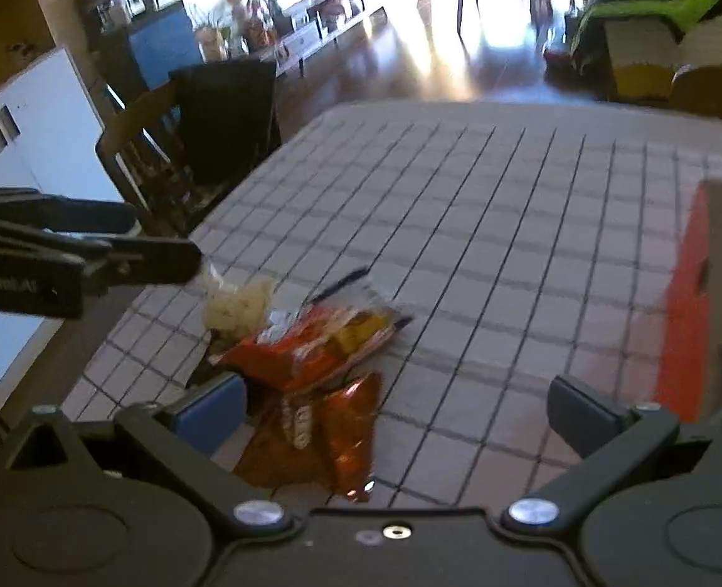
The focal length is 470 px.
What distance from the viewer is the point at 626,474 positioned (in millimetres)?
61

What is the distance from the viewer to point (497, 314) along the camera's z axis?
1.139 ft

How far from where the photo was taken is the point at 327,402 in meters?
0.29

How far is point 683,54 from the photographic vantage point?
4.136 feet

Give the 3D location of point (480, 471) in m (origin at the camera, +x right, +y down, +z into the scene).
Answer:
(0.072, 0.112, 0.269)

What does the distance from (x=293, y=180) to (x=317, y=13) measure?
3.12 m

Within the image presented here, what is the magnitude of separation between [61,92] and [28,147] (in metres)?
0.26

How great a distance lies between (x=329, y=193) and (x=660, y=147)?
1.279 feet

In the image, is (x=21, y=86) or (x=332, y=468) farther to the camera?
(x=21, y=86)

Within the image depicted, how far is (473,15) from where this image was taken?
3144 millimetres

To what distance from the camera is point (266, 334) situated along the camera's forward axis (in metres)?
0.33

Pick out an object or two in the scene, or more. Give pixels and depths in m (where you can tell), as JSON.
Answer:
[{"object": "smaller orange packet", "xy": [334, 436], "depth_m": 0.276}, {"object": "pale popcorn-like bag", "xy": [236, 307], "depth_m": 0.366}, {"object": "orange open box", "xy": [691, 319]}, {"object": "orange-red packet", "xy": [315, 344], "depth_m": 0.292}]

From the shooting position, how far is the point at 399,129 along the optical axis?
584mm

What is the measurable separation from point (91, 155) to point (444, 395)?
6.398 feet

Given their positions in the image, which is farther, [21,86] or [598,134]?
[21,86]

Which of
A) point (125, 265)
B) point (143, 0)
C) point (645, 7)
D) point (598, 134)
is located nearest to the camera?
point (125, 265)

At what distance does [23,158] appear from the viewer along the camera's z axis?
1.41 metres

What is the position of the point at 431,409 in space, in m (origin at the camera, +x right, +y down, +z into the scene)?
(0.047, 0.079, 0.308)
